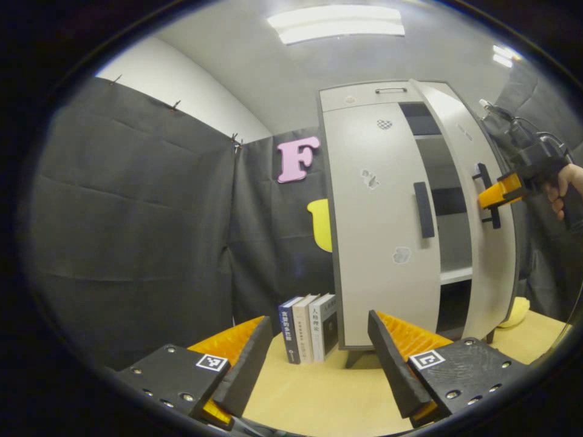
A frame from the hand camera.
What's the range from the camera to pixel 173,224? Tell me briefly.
That's 90.0 centimetres.
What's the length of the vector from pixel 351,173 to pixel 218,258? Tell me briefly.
Straight line: 96.4 centimetres.
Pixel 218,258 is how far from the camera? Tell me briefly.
Approximately 111.8 centimetres.
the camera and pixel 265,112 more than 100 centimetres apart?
Yes.
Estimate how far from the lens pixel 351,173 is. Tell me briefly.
That's 50.6 centimetres.
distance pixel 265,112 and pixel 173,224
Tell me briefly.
I get 263.5 centimetres.
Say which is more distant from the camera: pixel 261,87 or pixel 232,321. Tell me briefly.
pixel 261,87
